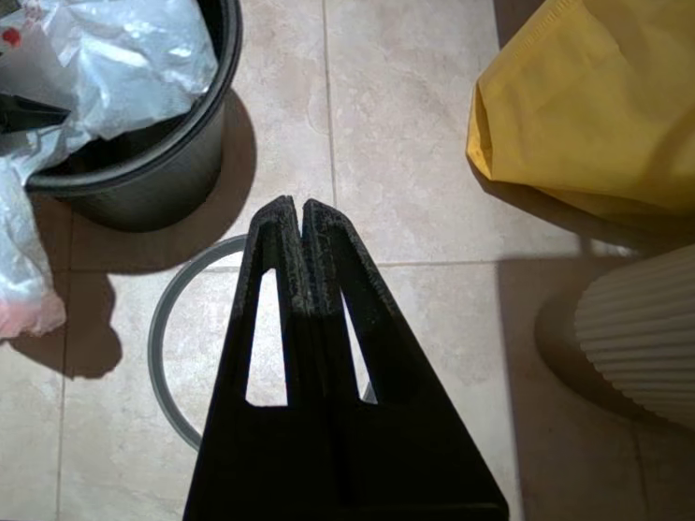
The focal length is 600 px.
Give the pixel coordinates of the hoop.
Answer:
[156, 343]

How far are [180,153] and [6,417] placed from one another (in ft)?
1.239

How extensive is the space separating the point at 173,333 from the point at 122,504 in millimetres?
185

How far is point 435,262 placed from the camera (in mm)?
702

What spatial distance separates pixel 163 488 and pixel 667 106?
1.921 feet

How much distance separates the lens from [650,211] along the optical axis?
65.3 cm

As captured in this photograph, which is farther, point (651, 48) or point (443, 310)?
point (443, 310)

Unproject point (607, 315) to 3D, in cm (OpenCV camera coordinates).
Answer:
(22.6, 4.8, 57.0)

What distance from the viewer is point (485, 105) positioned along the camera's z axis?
70.3 cm

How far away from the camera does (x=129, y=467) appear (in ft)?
2.000

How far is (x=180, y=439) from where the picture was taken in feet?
2.044

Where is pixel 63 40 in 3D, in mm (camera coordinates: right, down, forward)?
(-193, -150, 377)

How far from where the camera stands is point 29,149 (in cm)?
38.3

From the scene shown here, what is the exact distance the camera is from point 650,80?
1.696ft

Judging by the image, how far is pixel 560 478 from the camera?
2.207ft

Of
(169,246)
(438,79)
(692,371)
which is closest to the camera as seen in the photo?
(692,371)

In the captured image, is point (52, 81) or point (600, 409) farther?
point (600, 409)

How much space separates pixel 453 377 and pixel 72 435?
0.418 metres
